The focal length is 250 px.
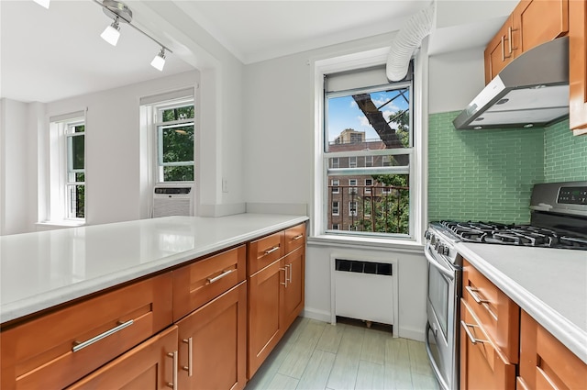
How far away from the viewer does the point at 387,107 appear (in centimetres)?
218

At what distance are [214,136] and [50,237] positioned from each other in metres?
1.27

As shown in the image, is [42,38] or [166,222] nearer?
[166,222]

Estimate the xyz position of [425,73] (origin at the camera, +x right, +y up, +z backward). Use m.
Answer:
(0.98, 0.90, -1.84)

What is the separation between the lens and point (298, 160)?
2.24m

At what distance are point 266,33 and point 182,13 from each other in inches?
25.4

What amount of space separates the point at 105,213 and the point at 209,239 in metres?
2.79

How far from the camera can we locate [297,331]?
198 cm

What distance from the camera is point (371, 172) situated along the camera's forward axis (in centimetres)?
221

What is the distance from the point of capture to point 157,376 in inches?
31.6

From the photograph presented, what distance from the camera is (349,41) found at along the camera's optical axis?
2.05 m

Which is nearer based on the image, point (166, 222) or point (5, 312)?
point (5, 312)

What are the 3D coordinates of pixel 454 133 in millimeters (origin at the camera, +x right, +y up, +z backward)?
(1175, 448, -1802)

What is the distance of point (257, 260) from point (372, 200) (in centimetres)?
132

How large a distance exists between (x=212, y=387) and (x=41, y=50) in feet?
10.4

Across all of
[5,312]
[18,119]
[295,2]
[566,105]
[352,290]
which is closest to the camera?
[5,312]

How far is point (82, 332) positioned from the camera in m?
0.61

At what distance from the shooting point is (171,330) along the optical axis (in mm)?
843

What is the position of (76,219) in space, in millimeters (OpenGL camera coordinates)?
(-3163, -361, -3600)

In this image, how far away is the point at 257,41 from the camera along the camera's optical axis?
2.17 metres

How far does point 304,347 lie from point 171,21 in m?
2.43

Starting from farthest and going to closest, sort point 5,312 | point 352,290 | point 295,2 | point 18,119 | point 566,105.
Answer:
1. point 18,119
2. point 352,290
3. point 295,2
4. point 566,105
5. point 5,312
